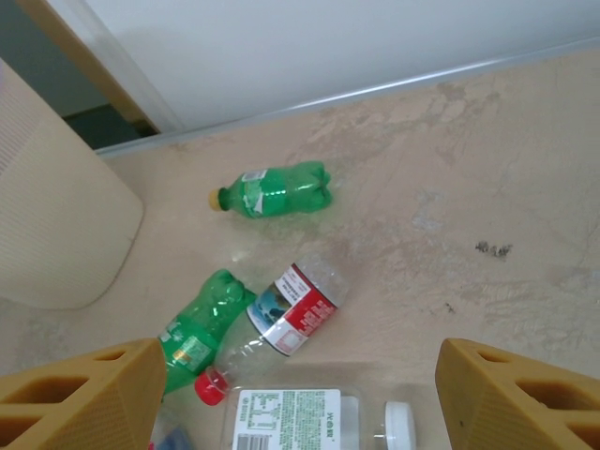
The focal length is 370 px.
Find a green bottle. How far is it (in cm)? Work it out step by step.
Position in the image: (276, 191)
Opposite edges: (266, 169), (274, 215)
Span in the image = √((274 − 266)² + (215 − 169)²) = 47 px
True span ≈ 5.6 cm
Depth = focal length × true span / span in the image = 370 × 5.6 / 47 = 44.1 cm
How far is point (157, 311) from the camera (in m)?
0.470
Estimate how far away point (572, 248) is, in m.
0.332
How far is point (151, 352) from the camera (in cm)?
8.7
